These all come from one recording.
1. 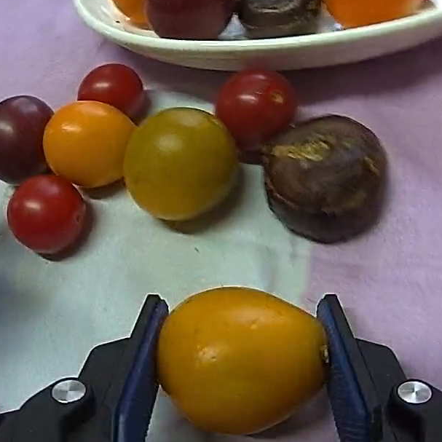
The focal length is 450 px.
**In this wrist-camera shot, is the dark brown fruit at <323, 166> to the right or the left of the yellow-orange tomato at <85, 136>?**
right

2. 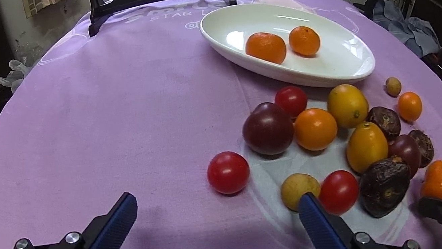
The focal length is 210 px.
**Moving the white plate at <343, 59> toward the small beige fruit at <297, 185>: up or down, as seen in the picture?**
down

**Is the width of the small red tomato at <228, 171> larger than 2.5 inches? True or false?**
false

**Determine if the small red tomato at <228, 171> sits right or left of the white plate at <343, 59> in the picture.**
left

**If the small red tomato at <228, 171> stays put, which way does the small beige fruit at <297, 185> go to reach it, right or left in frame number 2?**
left

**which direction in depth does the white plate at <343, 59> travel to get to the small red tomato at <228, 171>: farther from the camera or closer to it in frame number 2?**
closer

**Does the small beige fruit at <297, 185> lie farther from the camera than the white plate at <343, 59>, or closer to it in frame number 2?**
closer

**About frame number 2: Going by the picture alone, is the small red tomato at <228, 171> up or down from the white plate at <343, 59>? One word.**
down

